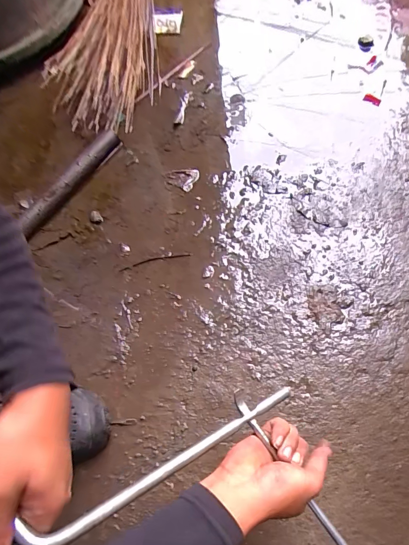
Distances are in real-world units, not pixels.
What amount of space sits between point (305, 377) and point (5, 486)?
408 millimetres

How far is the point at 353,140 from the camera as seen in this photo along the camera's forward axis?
27.69 inches

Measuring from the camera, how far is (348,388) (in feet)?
1.581

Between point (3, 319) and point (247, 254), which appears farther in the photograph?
point (247, 254)

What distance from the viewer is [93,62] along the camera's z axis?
79.6 cm

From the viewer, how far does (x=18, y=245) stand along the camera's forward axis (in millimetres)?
337

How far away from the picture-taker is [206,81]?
0.829 meters

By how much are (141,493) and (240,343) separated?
1.018 ft

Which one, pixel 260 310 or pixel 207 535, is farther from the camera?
pixel 260 310

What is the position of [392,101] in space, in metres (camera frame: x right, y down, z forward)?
(0.412, -0.359, 0.744)

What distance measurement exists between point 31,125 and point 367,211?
755 millimetres

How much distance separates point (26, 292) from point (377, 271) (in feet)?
1.730

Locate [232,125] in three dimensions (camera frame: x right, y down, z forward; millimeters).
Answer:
(70, -300, 779)

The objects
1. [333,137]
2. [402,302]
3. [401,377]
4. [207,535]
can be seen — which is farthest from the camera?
[333,137]

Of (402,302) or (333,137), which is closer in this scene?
(402,302)

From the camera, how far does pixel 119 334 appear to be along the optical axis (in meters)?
0.588

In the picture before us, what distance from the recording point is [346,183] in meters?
0.658

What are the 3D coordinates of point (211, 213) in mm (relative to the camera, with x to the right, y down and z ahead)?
(21, -104, 677)

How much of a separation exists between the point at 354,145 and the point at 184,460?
67.3cm

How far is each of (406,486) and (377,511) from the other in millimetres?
58

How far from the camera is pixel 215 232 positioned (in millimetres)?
658

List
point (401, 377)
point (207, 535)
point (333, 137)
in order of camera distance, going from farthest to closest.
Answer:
point (333, 137) > point (401, 377) > point (207, 535)

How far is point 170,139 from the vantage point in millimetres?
779
